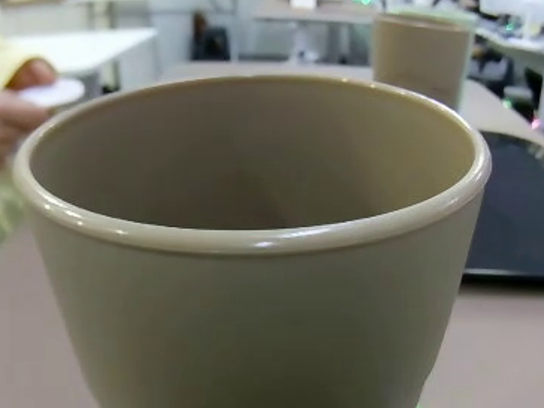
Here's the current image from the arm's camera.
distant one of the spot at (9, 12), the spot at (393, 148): The spot at (9, 12)
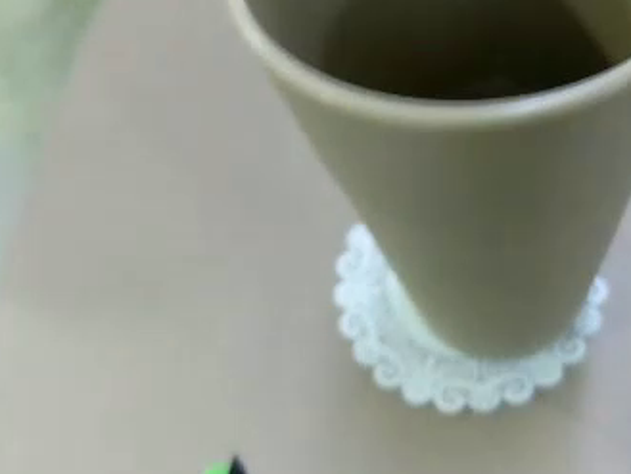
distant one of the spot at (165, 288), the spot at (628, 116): The spot at (165, 288)
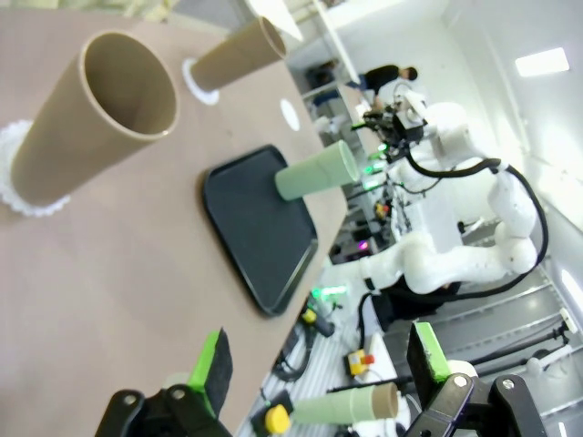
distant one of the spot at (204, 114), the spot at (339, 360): The spot at (339, 360)
